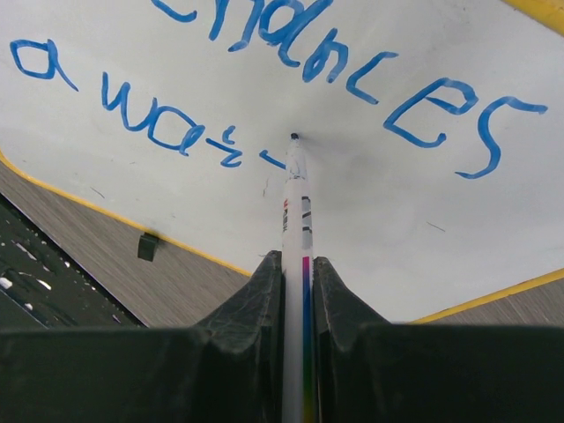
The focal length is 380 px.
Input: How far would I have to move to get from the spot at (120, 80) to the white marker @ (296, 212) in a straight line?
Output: Somewhere around 0.112m.
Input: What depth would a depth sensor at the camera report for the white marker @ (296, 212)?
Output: Close to 0.130m.
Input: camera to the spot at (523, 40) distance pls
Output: It's 0.104m away.
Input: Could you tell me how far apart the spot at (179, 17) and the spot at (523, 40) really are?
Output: ~0.114m
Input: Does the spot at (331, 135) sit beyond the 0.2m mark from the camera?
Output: no
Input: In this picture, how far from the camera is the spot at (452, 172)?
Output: I'd say 0.155m.
